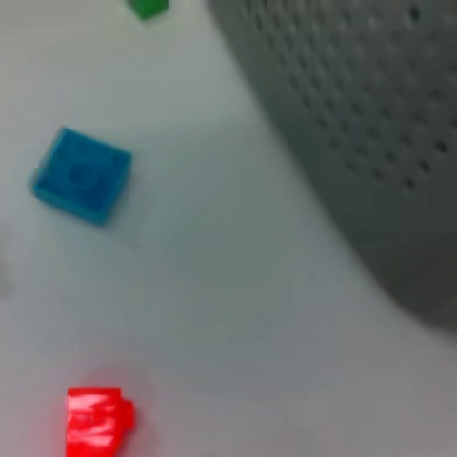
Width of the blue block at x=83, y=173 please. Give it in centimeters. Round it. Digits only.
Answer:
3
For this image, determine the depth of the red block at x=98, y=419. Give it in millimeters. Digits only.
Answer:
185
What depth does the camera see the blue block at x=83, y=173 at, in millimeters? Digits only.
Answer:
228
